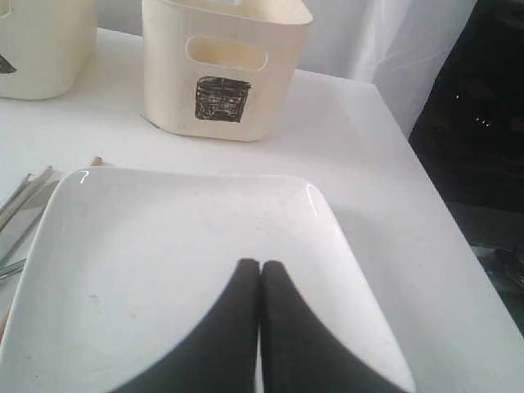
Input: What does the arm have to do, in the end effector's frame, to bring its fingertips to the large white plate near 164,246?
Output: Left by 7.8 cm / down by 9.8 cm / forward by 19.8 cm.
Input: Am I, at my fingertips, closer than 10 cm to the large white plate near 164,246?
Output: No.
